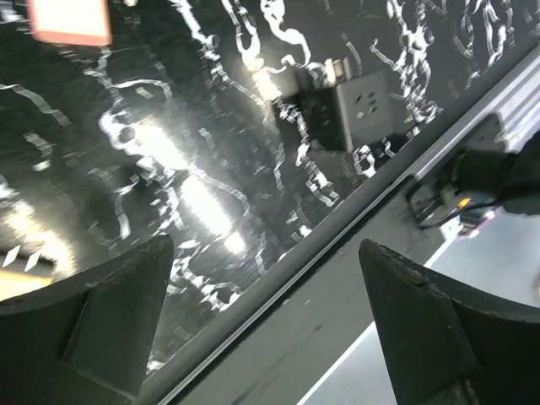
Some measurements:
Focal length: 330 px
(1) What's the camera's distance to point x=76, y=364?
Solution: 0.076 m
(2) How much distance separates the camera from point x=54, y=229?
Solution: 0.244 m
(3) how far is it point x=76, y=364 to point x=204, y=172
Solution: 0.224 m
